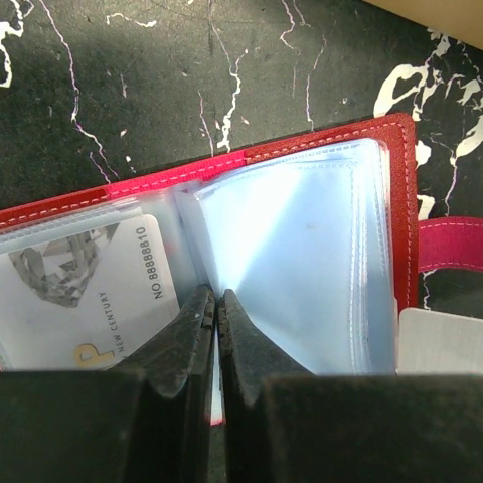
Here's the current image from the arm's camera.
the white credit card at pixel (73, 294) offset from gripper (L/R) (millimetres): left: 42
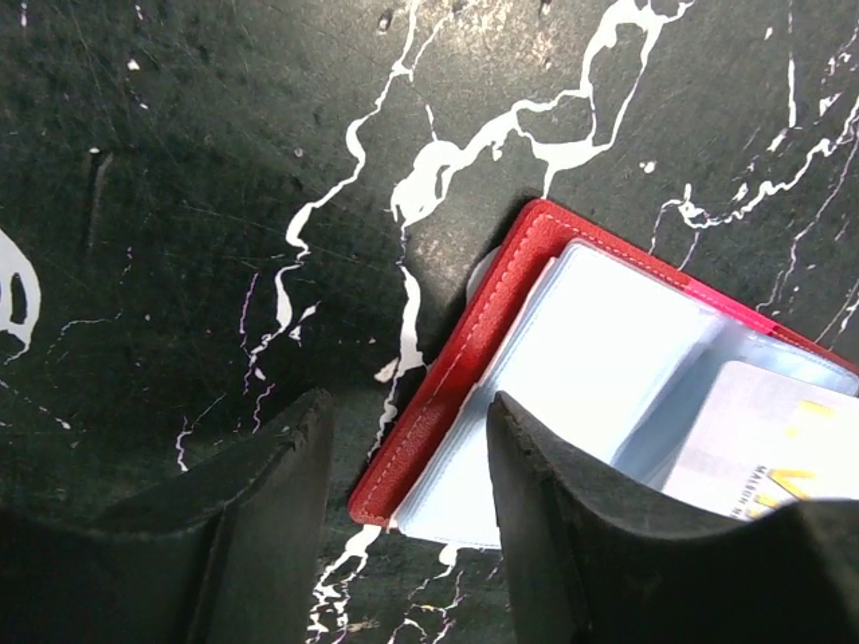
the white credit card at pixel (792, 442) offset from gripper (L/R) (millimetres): right: 106
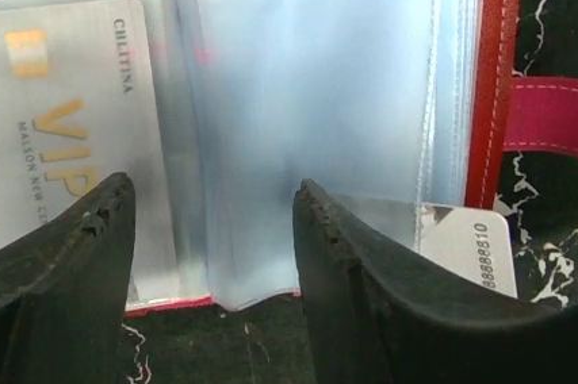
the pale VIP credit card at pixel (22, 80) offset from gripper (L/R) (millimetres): left: 44
